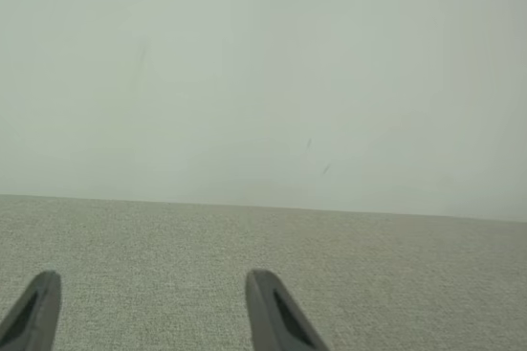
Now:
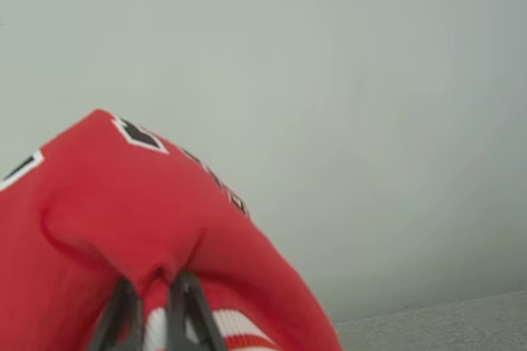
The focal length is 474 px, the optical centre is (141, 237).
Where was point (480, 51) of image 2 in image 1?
[234, 18]
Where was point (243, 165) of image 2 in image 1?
[78, 55]
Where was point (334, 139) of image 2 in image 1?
[140, 52]
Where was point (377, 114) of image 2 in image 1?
[168, 42]
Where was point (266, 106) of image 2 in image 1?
[98, 16]
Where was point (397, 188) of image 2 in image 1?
[178, 101]
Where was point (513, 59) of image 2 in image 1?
[254, 29]
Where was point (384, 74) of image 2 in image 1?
[174, 16]
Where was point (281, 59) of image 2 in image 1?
out of view
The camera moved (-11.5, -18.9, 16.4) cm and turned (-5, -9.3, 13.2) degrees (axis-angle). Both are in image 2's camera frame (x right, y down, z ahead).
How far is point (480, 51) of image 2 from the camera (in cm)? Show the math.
Same point in image 1: (234, 18)
Lens distortion: too large to triangulate
Estimated depth ≈ 32.3 cm
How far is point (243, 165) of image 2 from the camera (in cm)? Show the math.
Same point in image 1: (78, 55)
Lens distortion: small
Without the rotation = (78, 55) rotated by (5, 9.3, -13.2) degrees = (108, 20)
Parallax in y = 20 - 165 = -145 px
Pixels from centre = 20 - 237 = -217 px
Depth = (focal length × move down - pixels from centre × move ahead) / parallax = (474 × (-18.9) - (-217) × 16.4) / (-145) = (-8958.6 - (-3558.8)) / (-145) = -5399.8 / (-145) = 37.2 cm
